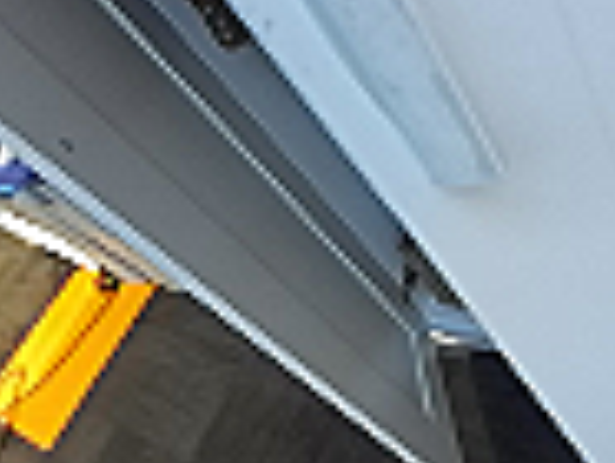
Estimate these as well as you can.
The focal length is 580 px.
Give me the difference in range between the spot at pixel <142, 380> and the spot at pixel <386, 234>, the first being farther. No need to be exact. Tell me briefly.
Roughly 0.6 m farther from the camera.
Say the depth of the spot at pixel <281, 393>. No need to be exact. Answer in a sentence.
The camera is 1.4 m from the spot at pixel <281, 393>.
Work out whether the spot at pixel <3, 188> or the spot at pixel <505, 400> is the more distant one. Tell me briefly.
The spot at pixel <3, 188>.
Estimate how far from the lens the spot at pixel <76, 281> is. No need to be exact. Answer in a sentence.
The depth is 2.4 m.
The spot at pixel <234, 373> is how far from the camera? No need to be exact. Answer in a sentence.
The camera is 1.6 m from the spot at pixel <234, 373>.
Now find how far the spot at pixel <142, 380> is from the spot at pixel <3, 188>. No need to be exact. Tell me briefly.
Straight line: 0.7 m.
